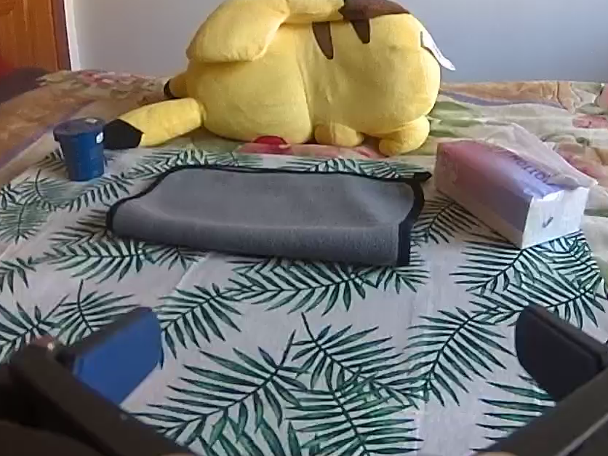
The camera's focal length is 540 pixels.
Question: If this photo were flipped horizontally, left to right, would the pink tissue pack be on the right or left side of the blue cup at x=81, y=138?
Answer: left

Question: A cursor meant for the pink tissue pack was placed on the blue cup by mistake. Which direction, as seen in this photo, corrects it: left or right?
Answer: right

